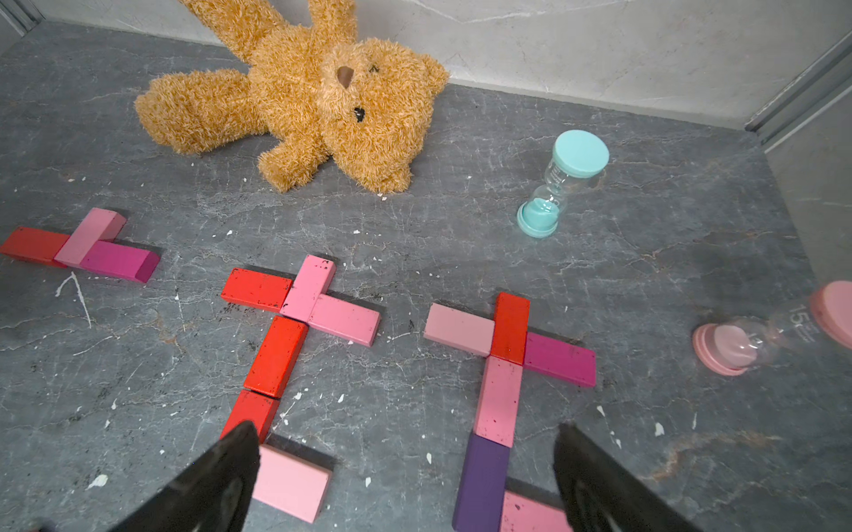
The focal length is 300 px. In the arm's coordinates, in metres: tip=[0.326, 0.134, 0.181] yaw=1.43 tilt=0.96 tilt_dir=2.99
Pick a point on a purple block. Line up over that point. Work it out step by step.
Purple block: pixel (484, 484)
Spot straight below the gripper: (407, 439)
Error right in the picture ≈ 0.057 m
Error up in the picture ≈ -0.027 m
Picture right, in the arm's axes = (cos(yaw), sin(yaw)) = (cos(1.43), sin(1.43)) = (0.140, 0.990)
Picture up, in the arm's axes = (-sin(yaw), cos(yaw)) = (-0.990, 0.140)
Move = error right × picture right + error up × picture up = 0.057 × (0.140, 0.990) + (-0.027) × (-0.990, 0.140) = (0.035, 0.053) m
New position = tip + move = (0.326, 0.134) + (0.035, 0.053) = (0.361, 0.187) m
Distance to move = √(0.035² + 0.053²) = 0.064 m
Already lined up (within 0.02 m)? 0.064 ≥ 0.02, so no
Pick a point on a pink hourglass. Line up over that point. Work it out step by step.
Pink hourglass: pixel (755, 341)
Spot straight below the gripper: (407, 439)
Error right in the picture ≈ 0.286 m
Error up in the picture ≈ 0.069 m
Picture right, in the arm's axes = (cos(yaw), sin(yaw)) = (cos(1.43), sin(1.43)) = (0.140, 0.990)
Picture up, in the arm's axes = (-sin(yaw), cos(yaw)) = (-0.990, 0.140)
Move = error right × picture right + error up × picture up = 0.286 × (0.140, 0.990) + 0.069 × (-0.990, 0.140) = (-0.028, 0.293) m
New position = tip + move = (0.326, 0.134) + (-0.028, 0.293) = (0.298, 0.427) m
Distance to move = √((-0.028)² + 0.293²) = 0.294 m
Already lined up (within 0.02 m)? 0.294 ≥ 0.02, so no
